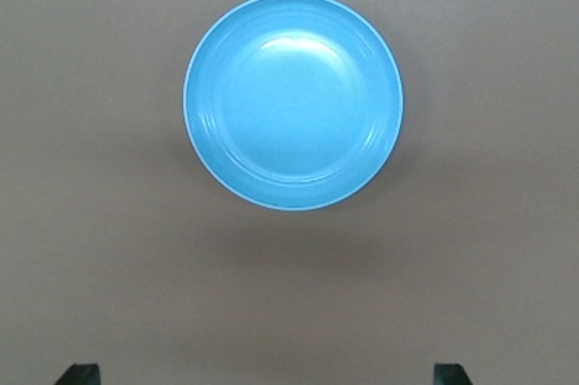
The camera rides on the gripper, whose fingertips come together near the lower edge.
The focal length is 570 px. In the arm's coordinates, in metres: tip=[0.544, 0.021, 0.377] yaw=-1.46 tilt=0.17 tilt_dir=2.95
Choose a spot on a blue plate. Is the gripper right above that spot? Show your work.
Blue plate: at (291, 90)
Spot straight below the gripper: (313, 129)
Offset right in the picture: about -0.019 m
Offset up in the picture: about 0.036 m
Picture right, in the arm's axes = (cos(yaw), sin(yaw)) = (cos(-1.46), sin(-1.46)) = (0.111, -0.994)
Picture up, in the arm's axes = (-sin(yaw), cos(yaw)) = (0.994, 0.111)
Move = offset right * picture right + offset up * picture up = -0.019 * (0.111, -0.994) + 0.036 * (0.994, 0.111) = (0.034, 0.023) m
Target = tip + move = (0.544, 0.021) + (0.034, 0.023) = (0.578, 0.044) m
Length of the move = sqrt(0.034^2 + 0.023^2) = 0.041 m
Lined up (within 0.02 m)? 0.041 >= 0.02, so no
